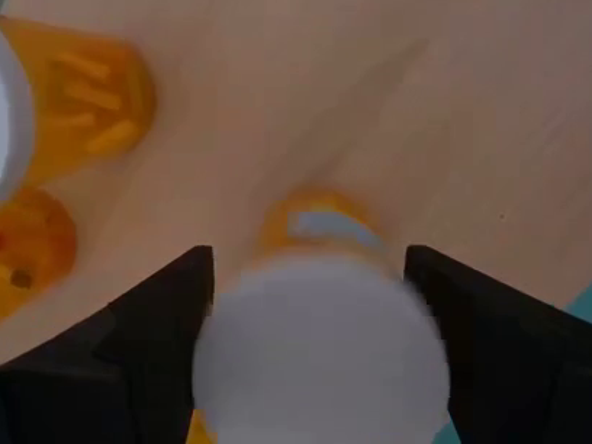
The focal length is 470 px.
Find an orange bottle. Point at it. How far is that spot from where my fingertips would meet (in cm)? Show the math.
Where the fingertips would meet: at (311, 269), depth: about 11.0 cm
Orange bottle: at (322, 321), depth: about 8.8 cm
Ahead = object depth - fingertip depth = 8.8 - 11.0 = -2.2 cm
Right of the fingertips: about 0.0 cm
Down from the fingertips: about 0.6 cm
Straight-line distance = sqrt(ahead^2 + right^2 + down^2) = sqrt((-2.2)^2 + 0.0^2 + 0.6^2) = 2.3 cm
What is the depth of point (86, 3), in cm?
14.3
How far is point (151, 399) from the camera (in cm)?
6.8
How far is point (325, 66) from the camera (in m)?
0.132
